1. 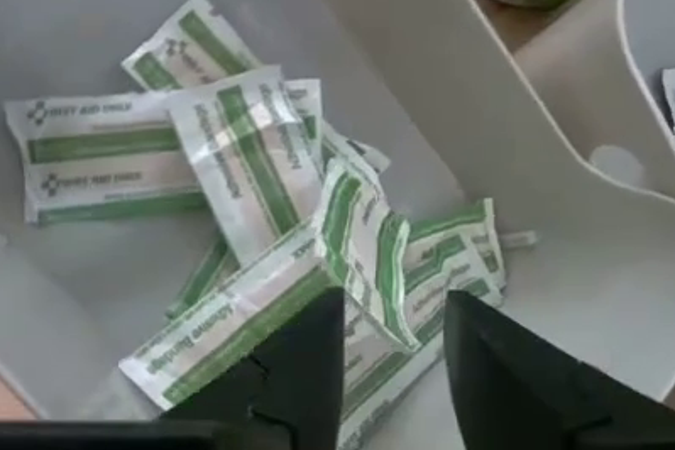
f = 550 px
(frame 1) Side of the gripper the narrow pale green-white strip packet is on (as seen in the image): left
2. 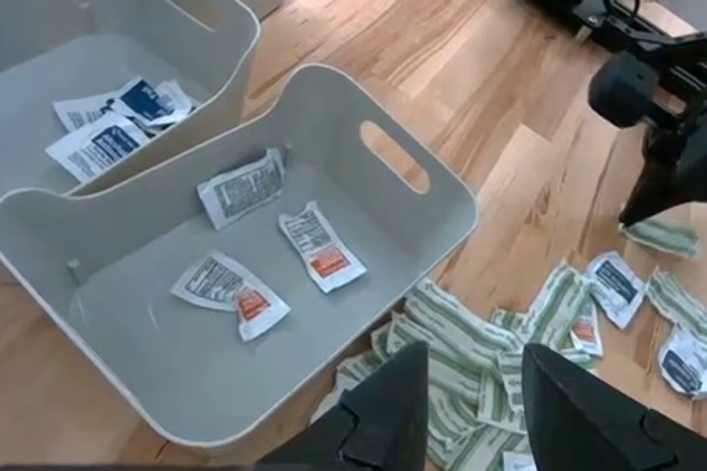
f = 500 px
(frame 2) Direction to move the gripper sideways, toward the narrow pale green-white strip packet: right.
